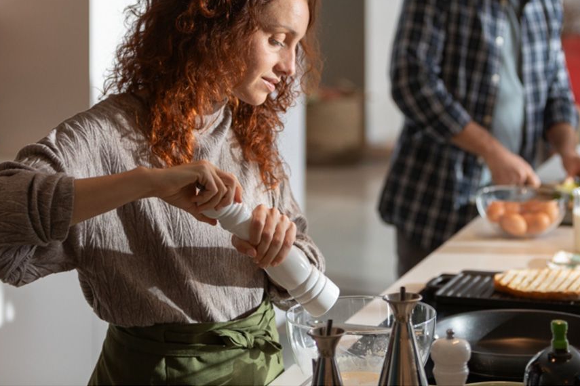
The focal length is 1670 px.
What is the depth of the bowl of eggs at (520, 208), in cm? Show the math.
Opposite edges: (477, 209), (566, 209)
Actual size ≈ 19.0 cm
Size in pixels = 566 - 477 = 89 px
Depth = focal length * actual size / size in pixels = 1670 * 19.0 / 89 = 356.5 cm
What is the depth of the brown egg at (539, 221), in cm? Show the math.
Opposite edges: (526, 221), (551, 222)
Actual size ≈ 5.4 cm
Size in pixels = sqrt((551 - 526)^2 + (222 - 221)^2) = 25 px
Depth = focal length * actual size / size in pixels = 1670 * 5.4 / 25 = 360.7 cm
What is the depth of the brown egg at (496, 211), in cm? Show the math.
Opposite edges: (495, 201), (495, 222)
Actual size ≈ 4.5 cm
Size in pixels = 222 - 201 = 21 px
Depth = focal length * actual size / size in pixels = 1670 * 4.5 / 21 = 357.9 cm
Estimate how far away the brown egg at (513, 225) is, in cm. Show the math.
Opposite edges: (499, 224), (527, 225)
Actual size ≈ 5.9 cm
Size in pixels = sqrt((527 - 499)^2 + (225 - 224)^2) = 28 px
Depth = focal length * actual size / size in pixels = 1670 * 5.9 / 28 = 351.9 cm
